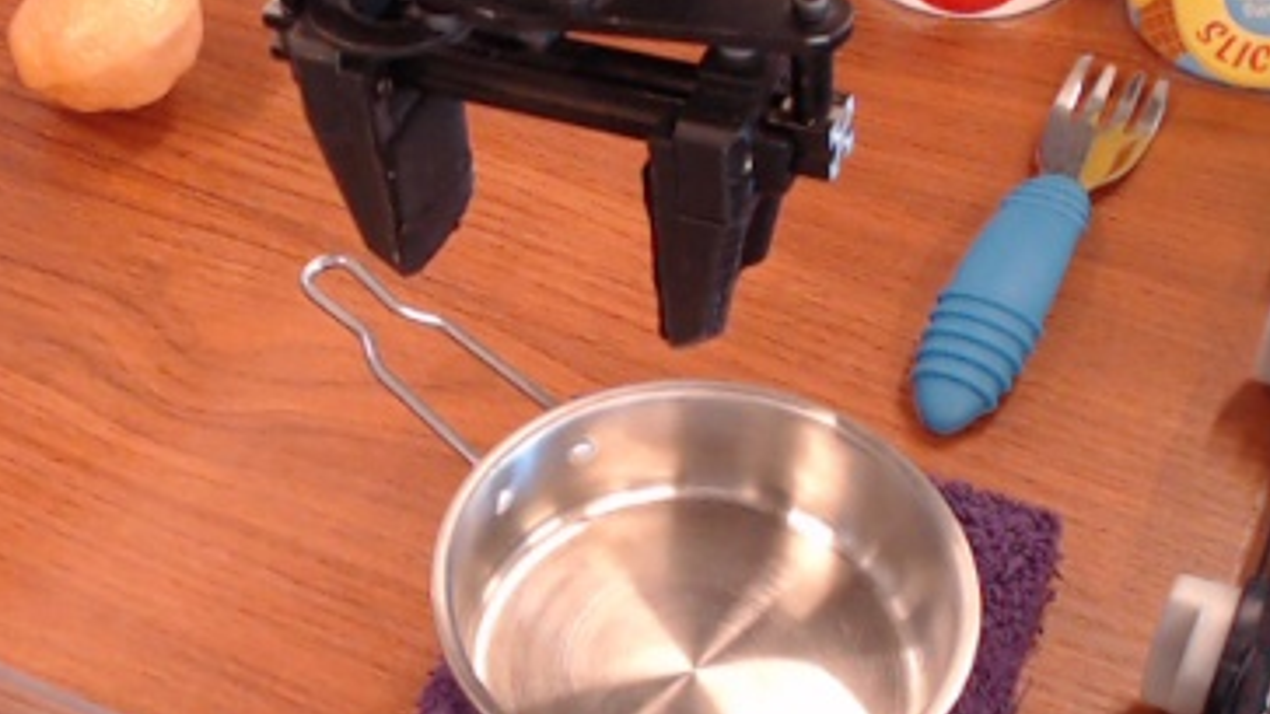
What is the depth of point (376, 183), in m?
0.357
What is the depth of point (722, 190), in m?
0.320
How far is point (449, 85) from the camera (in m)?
0.345
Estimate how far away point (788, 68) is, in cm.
32.5
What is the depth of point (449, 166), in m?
0.376
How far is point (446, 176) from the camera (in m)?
0.376
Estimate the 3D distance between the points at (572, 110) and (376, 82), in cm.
3.2
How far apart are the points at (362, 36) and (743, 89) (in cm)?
6.6
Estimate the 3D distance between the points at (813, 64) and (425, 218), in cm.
8.7
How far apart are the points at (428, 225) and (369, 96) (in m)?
0.038
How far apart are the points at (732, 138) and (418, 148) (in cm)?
6.9
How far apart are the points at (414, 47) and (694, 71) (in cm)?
4.6
